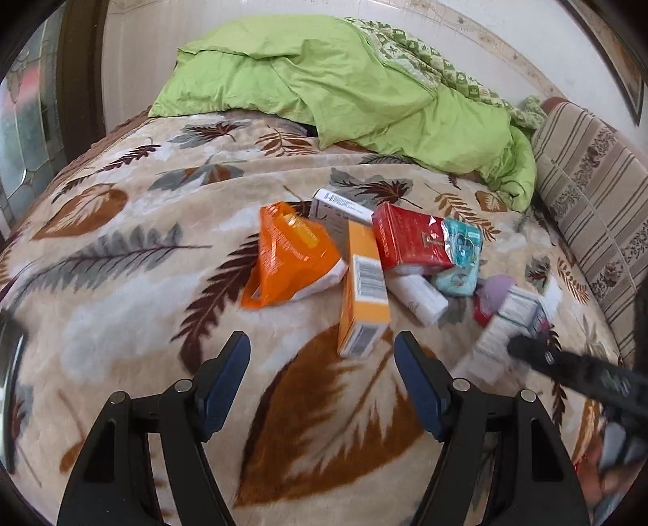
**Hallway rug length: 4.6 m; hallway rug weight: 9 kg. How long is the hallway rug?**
The hallway rug is 4.6 m long.

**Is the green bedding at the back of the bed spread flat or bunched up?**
The green bedding is bunched up in a heap.

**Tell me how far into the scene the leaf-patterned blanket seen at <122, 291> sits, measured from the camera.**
156 millimetres

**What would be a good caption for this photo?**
A robot gripper reaches toward a pile of small boxes and packets on a leaf-patterned blanket.

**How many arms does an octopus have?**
Eight arms

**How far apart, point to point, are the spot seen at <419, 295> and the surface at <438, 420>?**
151 millimetres

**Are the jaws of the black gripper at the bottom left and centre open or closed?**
The gripper is open, with its two jaws spread apart.

